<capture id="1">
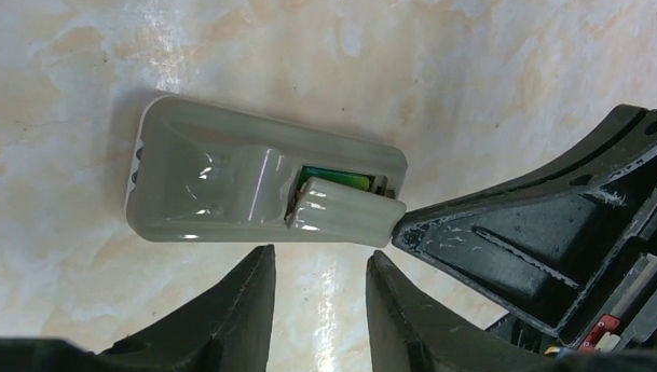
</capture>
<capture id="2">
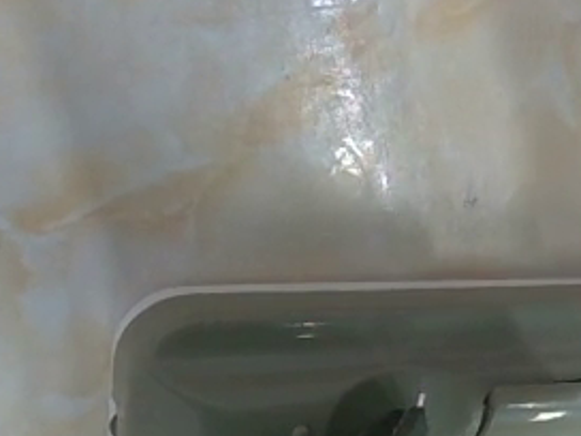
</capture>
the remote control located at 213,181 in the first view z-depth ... 0.157 m
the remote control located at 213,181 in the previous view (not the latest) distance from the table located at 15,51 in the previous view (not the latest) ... 0.067 m
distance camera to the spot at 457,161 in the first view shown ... 0.294 m
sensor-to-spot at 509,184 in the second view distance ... 0.166 m
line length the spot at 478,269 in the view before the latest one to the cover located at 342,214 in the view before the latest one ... 0.070 m
